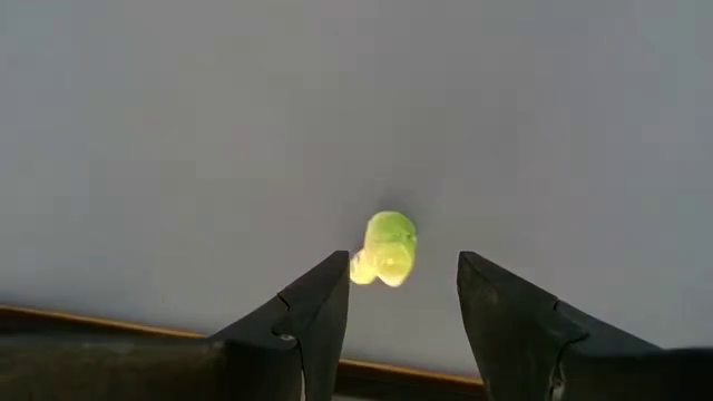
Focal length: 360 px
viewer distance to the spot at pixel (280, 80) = 6.8 in
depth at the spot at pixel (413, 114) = 7.0 in
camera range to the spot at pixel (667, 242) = 8.1 in
